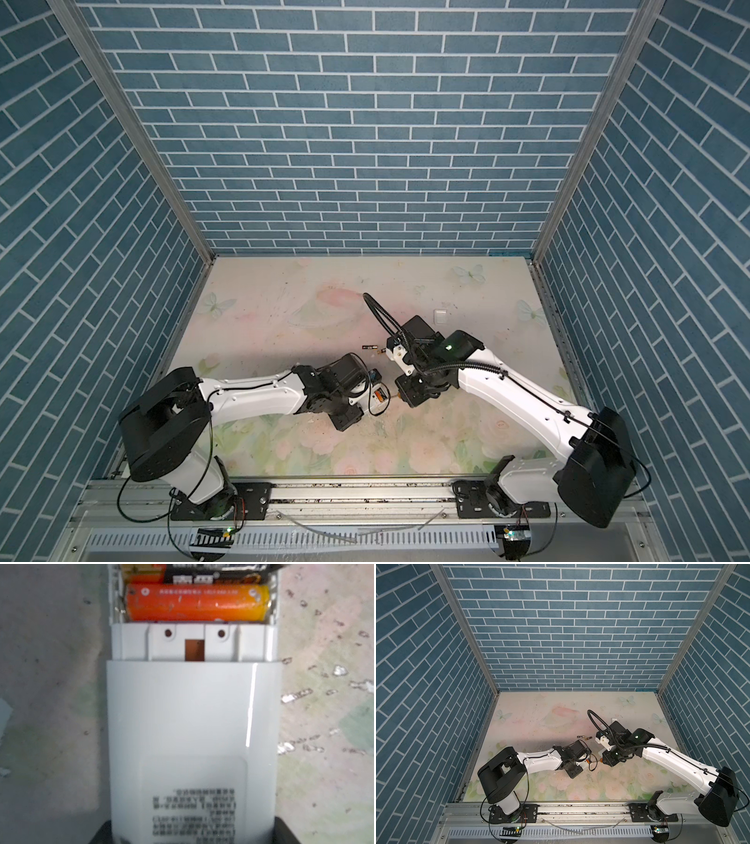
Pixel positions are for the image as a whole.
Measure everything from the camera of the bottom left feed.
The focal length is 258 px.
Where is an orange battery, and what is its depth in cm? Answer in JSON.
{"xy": [197, 602], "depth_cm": 7.6}
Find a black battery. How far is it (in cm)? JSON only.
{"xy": [215, 565], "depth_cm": 7.6}
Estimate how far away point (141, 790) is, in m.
0.079
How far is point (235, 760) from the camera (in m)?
0.079
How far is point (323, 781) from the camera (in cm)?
9.7
